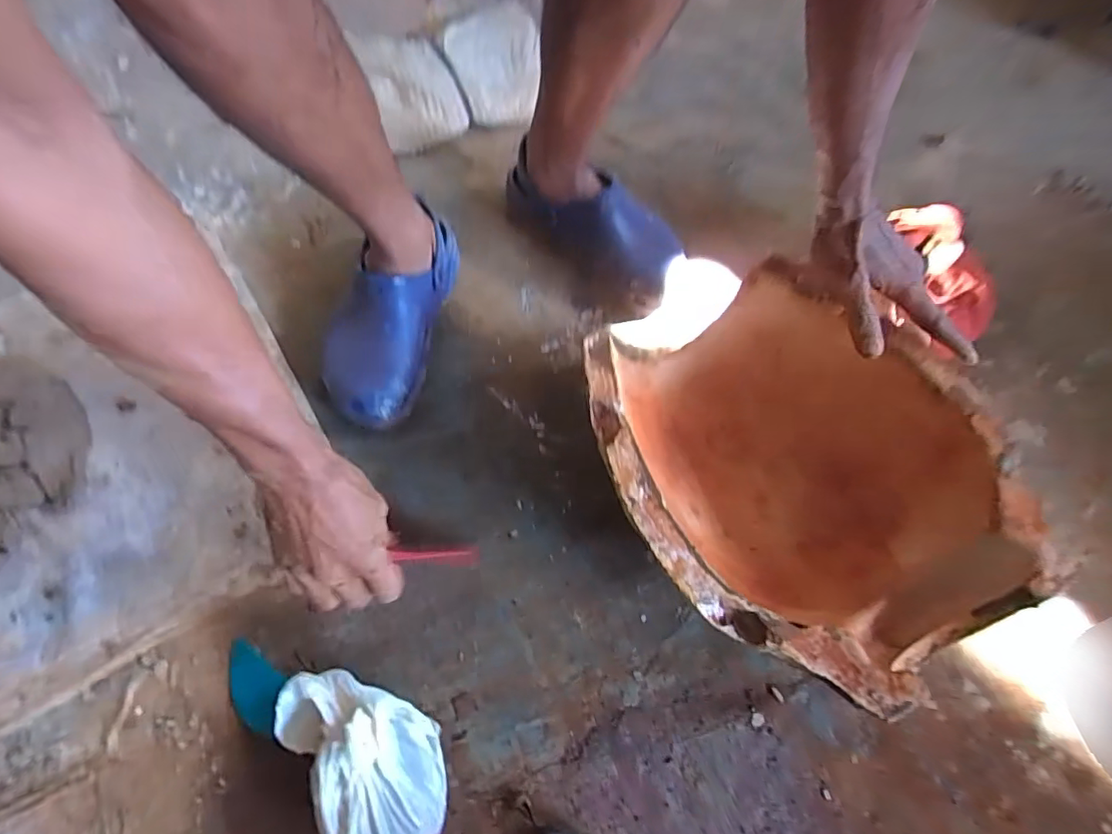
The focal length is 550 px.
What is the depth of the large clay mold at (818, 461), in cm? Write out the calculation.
Edge pixels: (671, 267), (969, 636)
True size ≈ 40.5 cm
Size in pixels = √((969 − 671)² + (636 − 267)²) = 474 px
Depth = focal length × true size ÷ size in pixels = 550 × 40.5 ÷ 474 = 47.0 cm
